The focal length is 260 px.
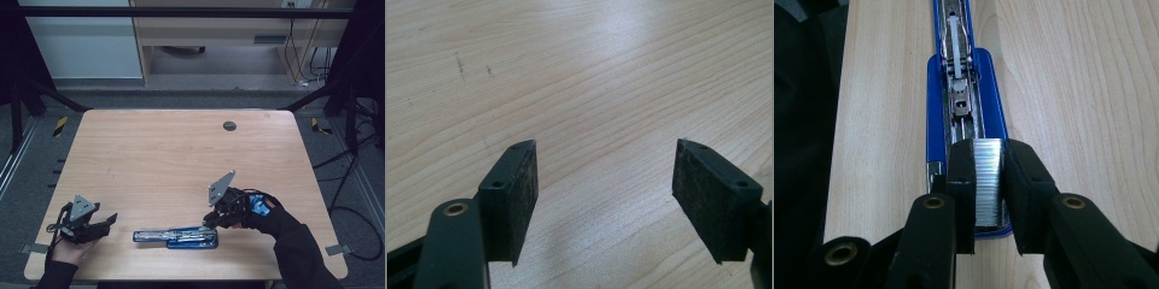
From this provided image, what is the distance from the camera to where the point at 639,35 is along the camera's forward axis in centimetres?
22.9

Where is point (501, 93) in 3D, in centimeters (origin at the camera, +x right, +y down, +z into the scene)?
(-5.9, -3.9, 19.7)

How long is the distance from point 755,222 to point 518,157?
0.07 metres

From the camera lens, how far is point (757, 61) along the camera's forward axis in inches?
8.06

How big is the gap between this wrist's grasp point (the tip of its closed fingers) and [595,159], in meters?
0.05

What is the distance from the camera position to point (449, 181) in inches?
6.23

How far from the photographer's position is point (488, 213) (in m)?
0.07

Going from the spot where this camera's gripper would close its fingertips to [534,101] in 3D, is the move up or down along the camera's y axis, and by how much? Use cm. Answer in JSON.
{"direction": "up", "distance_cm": 3.9}

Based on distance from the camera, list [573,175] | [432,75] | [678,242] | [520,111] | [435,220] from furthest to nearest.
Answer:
1. [432,75]
2. [520,111]
3. [573,175]
4. [678,242]
5. [435,220]

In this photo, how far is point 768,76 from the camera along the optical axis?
0.20 meters

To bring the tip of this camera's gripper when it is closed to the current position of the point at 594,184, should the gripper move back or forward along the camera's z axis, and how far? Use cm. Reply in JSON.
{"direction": "forward", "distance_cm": 4.0}

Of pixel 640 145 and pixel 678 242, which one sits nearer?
pixel 678 242

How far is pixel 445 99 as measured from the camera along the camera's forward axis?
19.6 cm

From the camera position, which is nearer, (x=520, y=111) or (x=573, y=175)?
(x=573, y=175)

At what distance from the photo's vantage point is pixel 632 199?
0.15 meters

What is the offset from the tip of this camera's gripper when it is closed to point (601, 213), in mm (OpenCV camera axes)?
(3, 31, 30)

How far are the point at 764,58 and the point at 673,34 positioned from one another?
0.240 ft

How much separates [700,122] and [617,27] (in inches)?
4.72

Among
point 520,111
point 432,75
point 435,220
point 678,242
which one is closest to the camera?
point 435,220

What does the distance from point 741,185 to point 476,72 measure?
0.20 meters

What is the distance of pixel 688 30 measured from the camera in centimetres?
23.0

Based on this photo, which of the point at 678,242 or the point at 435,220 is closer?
the point at 435,220

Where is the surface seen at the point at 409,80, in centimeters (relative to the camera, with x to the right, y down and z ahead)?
(-13.8, -5.2, 21.0)

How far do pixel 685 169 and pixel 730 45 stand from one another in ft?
0.58

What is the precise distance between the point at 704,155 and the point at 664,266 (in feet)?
0.23

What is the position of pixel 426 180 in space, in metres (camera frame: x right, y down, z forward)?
(-0.095, 0.022, 0.160)

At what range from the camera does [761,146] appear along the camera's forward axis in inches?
6.40
